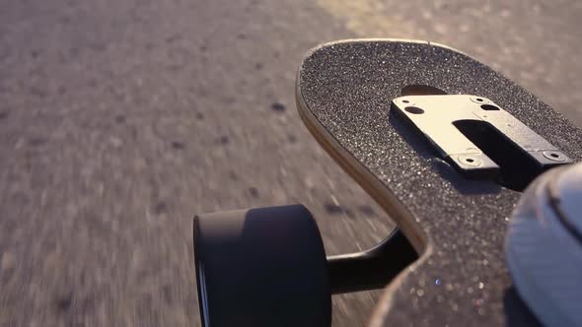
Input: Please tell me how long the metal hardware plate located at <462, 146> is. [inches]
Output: ~3.6 in.
